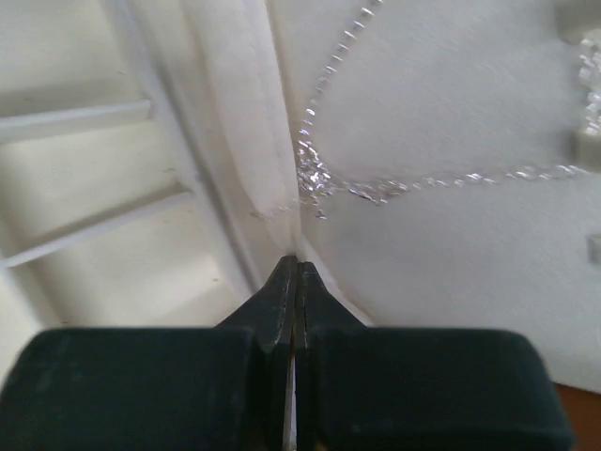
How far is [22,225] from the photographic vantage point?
168mm

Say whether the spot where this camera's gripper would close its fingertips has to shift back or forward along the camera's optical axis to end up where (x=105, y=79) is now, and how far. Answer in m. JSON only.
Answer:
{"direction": "forward", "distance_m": 0.029}

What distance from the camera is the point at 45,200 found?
171mm

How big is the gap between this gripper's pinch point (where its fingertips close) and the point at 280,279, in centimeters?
3.1

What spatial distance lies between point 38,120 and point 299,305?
15.2cm

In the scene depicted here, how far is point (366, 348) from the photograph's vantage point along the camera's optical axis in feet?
0.109

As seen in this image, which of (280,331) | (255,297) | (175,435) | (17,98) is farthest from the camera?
(17,98)

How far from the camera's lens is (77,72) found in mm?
173

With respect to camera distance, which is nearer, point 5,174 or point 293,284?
point 293,284

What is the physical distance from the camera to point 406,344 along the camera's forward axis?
0.033m

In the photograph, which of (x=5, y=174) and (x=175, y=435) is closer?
(x=175, y=435)

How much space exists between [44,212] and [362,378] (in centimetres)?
18.9

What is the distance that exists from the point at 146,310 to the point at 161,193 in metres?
0.063

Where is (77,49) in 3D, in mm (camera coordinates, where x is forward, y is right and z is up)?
(172, -106, 83)

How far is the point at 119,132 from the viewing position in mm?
183

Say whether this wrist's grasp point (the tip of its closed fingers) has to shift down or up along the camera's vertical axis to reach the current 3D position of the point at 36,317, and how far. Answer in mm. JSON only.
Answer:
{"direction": "down", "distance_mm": 26}

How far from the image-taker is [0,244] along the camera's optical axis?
0.540ft

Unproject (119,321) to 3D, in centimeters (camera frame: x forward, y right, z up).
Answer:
(19.1, -9.5, -5.1)

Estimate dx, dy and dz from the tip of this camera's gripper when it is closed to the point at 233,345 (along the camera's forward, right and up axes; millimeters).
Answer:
(-114, -4, 7)

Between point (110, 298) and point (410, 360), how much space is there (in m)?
0.191

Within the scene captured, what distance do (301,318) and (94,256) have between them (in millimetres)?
140

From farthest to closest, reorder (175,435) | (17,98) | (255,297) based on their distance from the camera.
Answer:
(17,98) > (255,297) > (175,435)

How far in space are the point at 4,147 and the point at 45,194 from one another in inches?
0.98

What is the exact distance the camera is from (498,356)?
0.033 metres

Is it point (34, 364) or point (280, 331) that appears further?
point (280, 331)

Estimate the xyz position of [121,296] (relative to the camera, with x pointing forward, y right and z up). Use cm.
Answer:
(19.0, -9.4, -3.7)

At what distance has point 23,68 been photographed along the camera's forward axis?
0.537 feet
